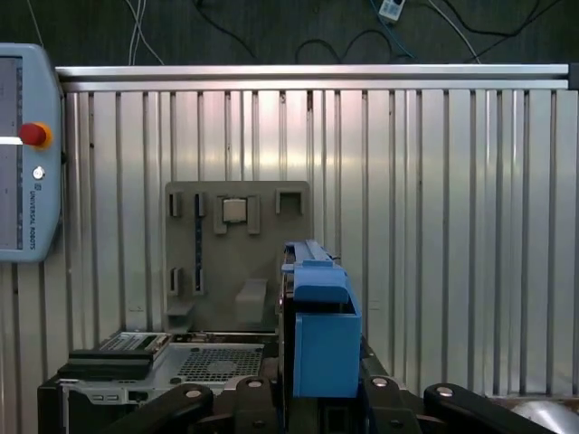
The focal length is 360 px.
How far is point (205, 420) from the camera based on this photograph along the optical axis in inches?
4.02

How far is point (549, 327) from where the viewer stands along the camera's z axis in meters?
0.535

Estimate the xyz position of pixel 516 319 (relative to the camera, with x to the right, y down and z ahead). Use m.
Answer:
(0.344, 0.148, 0.534)

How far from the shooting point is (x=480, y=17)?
4.451 ft

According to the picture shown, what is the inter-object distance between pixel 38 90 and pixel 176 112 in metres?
0.180

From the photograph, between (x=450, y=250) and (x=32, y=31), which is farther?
(x=32, y=31)

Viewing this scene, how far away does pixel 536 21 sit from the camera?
4.469ft

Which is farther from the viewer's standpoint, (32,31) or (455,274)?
(32,31)

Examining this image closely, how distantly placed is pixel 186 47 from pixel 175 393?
1.466m

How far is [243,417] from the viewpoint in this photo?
3.73 inches

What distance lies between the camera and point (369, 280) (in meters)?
0.531

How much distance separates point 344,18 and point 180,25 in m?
0.618

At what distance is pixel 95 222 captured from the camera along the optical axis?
0.526 metres

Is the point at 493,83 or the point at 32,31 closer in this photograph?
the point at 493,83

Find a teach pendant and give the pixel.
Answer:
(23, 154)

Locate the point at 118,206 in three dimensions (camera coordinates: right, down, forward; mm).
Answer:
(-248, -21, 526)

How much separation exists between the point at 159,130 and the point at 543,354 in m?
0.663

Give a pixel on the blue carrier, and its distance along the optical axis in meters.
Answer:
[318,339], 0.114 meters

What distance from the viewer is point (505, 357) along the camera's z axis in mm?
536
